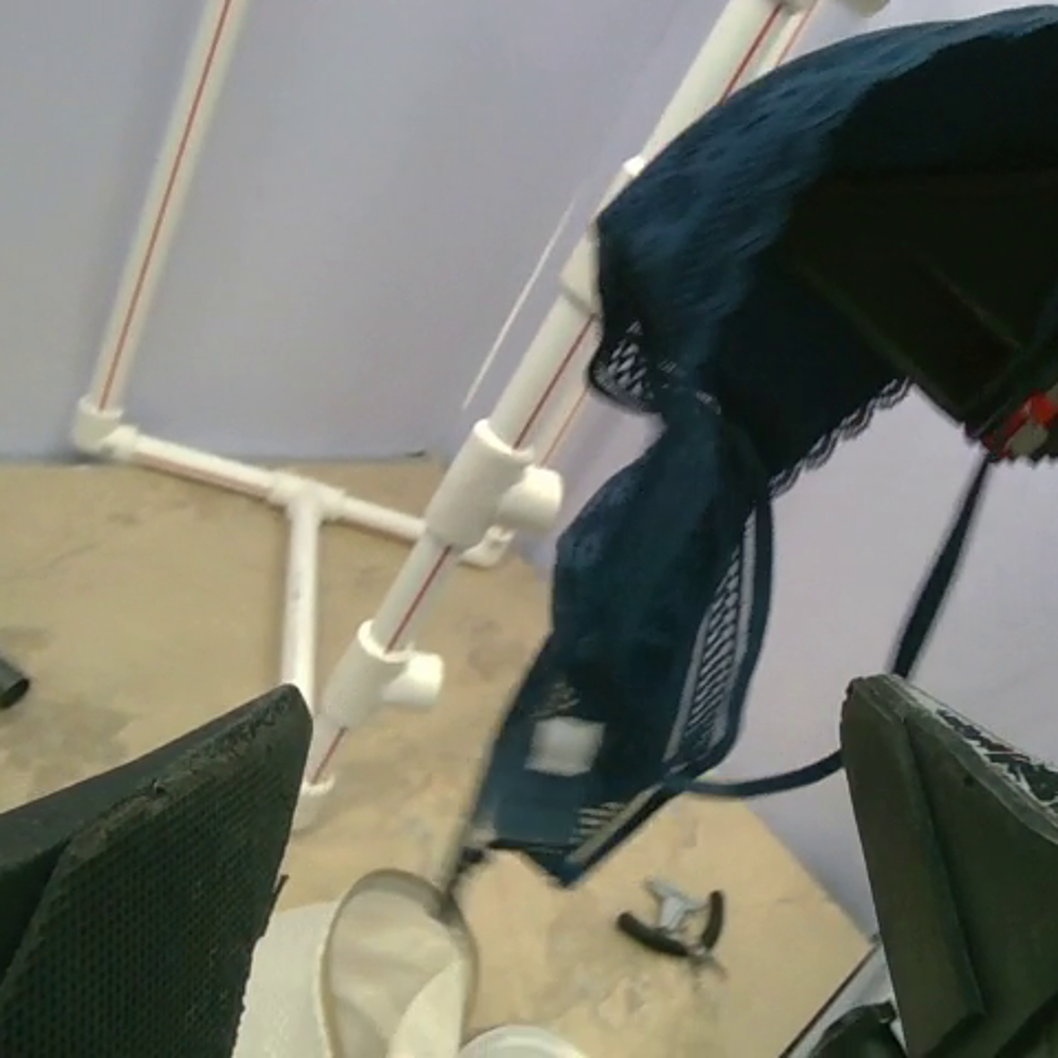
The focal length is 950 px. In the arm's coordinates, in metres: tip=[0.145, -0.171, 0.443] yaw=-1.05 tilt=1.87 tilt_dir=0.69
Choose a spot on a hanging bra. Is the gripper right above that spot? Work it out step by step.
Hanging bra: at (684, 530)
Where the gripper would land: below the image
Error right in the image ≈ 0.026 m
Error up in the image ≈ 0.089 m
Image right, in the arm's axes = (cos(yaw), sin(yaw)) = (cos(-1.05), sin(-1.05)) = (0.498, -0.867)
Image up, in the arm's axes = (-sin(yaw), cos(yaw)) = (0.867, 0.498)
Move = error right × image right + error up × image up = 0.026 × (0.498, -0.867) + 0.089 × (0.867, 0.498) = (0.090, 0.022) m
New position = tip + move = (0.145, -0.171) + (0.090, 0.022) = (0.235, -0.149) m
Length of the move = √(0.090² + 0.022²) = 0.093 m
Lined up (within 0.02 m)? 0.093 ≥ 0.02, so no
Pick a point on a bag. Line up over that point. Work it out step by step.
Bag: at (366, 970)
Where the gripper would land: below the image
Error right in the image ≈ 0.059 m
Error up in the image ≈ 0.223 m
Image right, in the arm's axes = (cos(yaw), sin(yaw)) = (cos(-1.05), sin(-1.05)) = (0.498, -0.867)
Image up, in the arm's axes = (-sin(yaw), cos(yaw)) = (0.867, 0.498)
Move = error right × image right + error up × image up = 0.059 × (0.498, -0.867) + 0.223 × (0.867, 0.498) = (0.223, 0.060) m
New position = tip + move = (0.145, -0.171) + (0.223, 0.060) = (0.368, -0.111) m
Length of the move = √(0.223² + 0.060²) = 0.231 m
Lined up already (within 0.02 m)? 0.231 ≥ 0.02, so no
